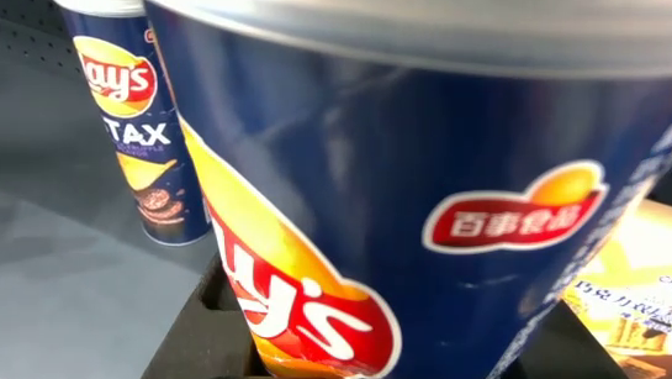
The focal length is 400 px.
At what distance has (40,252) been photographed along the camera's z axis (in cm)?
33.9

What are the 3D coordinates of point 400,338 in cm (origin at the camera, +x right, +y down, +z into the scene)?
(1.0, 2.3, 6.1)

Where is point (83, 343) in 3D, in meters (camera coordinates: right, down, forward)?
(-0.185, 0.113, 0.289)

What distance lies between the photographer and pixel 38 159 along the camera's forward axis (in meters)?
0.417

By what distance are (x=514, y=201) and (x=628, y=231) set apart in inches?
8.39

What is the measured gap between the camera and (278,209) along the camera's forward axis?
0.165ft

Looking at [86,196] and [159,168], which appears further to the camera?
[86,196]

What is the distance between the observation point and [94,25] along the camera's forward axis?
22.2 centimetres

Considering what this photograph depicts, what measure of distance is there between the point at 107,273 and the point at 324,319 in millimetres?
333

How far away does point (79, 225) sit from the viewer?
0.363 metres

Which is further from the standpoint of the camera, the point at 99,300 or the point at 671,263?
the point at 99,300

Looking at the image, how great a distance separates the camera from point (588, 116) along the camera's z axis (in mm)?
38

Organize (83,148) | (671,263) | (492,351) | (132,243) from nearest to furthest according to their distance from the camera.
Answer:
(492,351)
(671,263)
(132,243)
(83,148)

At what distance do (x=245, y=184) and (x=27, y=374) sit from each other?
1.070ft

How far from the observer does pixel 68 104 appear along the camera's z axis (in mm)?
485

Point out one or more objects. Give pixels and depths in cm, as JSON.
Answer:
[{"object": "held can", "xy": [434, 201], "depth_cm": 4.4}]

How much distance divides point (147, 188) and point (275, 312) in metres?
0.276

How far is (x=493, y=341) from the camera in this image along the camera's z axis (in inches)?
2.46
